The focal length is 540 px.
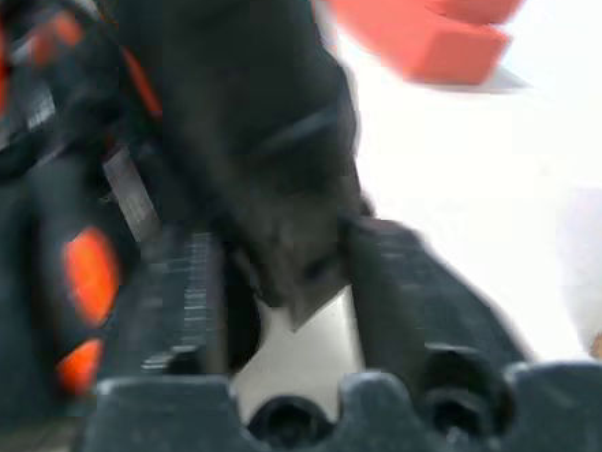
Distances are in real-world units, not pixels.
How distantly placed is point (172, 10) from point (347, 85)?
0.121 ft

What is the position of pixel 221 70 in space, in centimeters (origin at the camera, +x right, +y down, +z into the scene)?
(-1.3, -2.5, 8.6)

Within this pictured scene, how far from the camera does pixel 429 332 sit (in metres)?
0.073

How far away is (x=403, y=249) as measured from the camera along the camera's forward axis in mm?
89

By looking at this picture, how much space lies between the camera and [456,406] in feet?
0.211

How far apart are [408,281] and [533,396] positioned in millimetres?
26

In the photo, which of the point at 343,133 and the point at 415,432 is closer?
the point at 415,432

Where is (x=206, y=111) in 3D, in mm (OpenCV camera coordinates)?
(-15, -19, 88)

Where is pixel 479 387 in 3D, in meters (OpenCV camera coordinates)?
(0.022, 0.020, 0.070)

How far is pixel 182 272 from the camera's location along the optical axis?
7.9 centimetres

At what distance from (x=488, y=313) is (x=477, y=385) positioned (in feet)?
0.037

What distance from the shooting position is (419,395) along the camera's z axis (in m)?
0.073

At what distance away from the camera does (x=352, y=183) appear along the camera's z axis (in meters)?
0.110

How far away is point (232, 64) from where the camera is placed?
86 mm

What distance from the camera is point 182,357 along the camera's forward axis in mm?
65

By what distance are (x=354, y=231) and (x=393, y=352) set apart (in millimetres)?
28

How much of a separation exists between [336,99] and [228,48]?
0.077 ft

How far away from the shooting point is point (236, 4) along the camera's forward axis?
0.273ft

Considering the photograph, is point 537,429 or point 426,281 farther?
point 426,281

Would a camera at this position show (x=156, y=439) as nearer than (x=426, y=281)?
Yes
